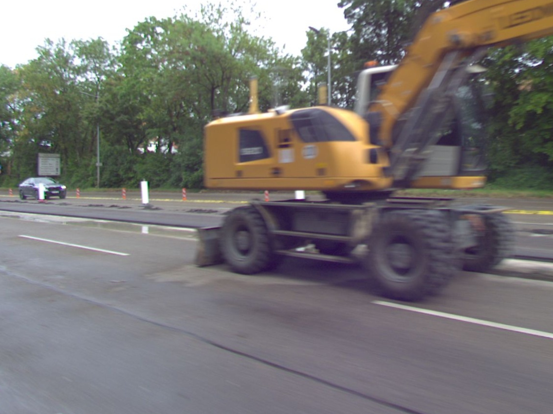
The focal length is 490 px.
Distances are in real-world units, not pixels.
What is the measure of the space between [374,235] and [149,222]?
13164 millimetres

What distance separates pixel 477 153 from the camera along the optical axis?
7.02 metres

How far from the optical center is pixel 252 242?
724 centimetres

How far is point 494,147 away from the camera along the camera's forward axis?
23.5 ft

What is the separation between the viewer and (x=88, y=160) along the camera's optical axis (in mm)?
59456

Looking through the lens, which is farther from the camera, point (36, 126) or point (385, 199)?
point (36, 126)

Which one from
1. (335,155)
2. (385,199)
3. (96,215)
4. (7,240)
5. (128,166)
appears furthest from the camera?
(128,166)

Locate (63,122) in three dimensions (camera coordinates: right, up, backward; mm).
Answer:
(-24982, 9773, -59386)

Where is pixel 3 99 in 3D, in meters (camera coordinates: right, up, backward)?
(-34.38, 13.38, -64.43)

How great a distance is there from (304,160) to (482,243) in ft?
8.49

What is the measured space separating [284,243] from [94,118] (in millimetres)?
42771

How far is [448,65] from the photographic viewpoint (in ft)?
19.3

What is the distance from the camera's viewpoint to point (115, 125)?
1869 inches

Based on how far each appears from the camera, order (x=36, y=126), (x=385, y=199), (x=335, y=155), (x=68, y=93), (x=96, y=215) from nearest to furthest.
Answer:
(x=335, y=155)
(x=385, y=199)
(x=96, y=215)
(x=68, y=93)
(x=36, y=126)

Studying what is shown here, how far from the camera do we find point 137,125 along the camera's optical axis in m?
48.4

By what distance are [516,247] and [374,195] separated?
228 cm

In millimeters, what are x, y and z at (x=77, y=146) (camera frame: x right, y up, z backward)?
(-23202, 6917, -59244)

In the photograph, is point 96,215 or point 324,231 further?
point 96,215

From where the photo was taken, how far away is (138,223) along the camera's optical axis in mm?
17699

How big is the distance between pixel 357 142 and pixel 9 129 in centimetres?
6897

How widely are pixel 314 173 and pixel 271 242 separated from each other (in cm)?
131

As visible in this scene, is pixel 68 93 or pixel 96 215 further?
pixel 68 93

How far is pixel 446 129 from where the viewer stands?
6.63 meters
